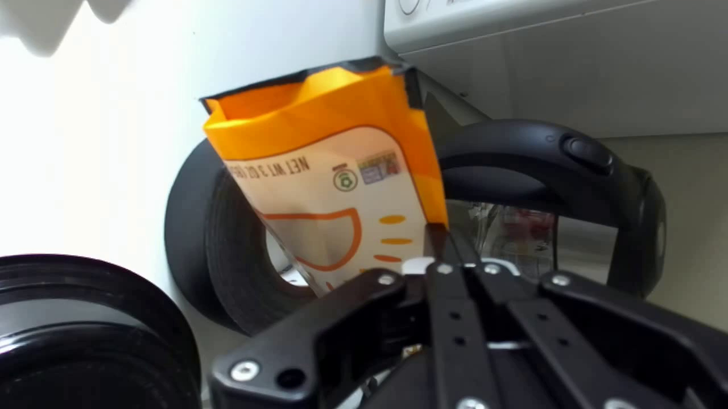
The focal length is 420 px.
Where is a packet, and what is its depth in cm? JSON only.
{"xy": [317, 132], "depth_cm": 14.7}
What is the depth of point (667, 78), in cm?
38.4
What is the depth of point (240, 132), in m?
0.150
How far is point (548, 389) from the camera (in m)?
0.083
